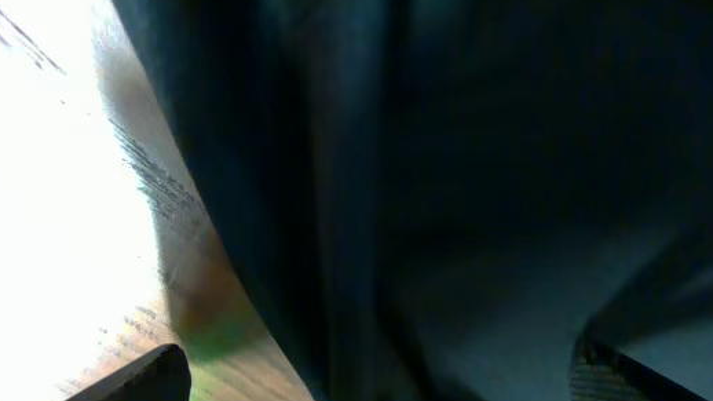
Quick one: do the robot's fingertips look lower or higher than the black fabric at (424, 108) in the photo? lower
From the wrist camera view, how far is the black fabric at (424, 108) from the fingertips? 5.7 cm
